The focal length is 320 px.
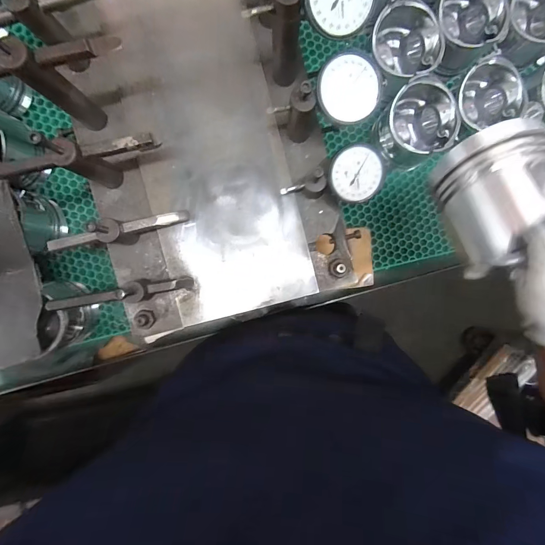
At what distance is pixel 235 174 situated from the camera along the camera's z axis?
0.346 metres

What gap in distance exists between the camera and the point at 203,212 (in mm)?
348

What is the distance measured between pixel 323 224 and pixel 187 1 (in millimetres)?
267

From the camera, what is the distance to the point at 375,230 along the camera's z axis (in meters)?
0.482

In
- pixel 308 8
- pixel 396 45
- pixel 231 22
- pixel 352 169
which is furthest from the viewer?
pixel 396 45

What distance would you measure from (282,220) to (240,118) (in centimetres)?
11.5

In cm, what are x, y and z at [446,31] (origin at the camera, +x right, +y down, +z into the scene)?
(22.1, -30.5, 39.9)

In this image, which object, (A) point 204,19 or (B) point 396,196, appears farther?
(B) point 396,196

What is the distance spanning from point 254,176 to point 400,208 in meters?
0.250

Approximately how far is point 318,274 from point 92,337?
34.0 centimetres

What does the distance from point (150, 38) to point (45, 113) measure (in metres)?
0.223

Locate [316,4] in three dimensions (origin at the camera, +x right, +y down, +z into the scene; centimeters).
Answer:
(3.3, -20.0, 24.3)

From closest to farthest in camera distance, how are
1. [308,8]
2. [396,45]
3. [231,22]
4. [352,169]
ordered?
[308,8], [352,169], [231,22], [396,45]

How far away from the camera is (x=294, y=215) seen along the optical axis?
34.4cm

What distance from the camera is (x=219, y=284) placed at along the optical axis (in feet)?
1.164

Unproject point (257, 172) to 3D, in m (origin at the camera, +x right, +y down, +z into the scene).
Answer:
(-0.014, -0.106, 0.345)

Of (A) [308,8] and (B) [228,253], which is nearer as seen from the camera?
(A) [308,8]

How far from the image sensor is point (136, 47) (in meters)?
0.347

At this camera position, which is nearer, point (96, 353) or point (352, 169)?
point (352, 169)

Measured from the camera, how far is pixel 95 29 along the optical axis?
351 millimetres

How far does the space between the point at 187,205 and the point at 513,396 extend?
1.241ft

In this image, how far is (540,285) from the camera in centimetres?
23.8

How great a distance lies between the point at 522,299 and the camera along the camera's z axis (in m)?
0.260
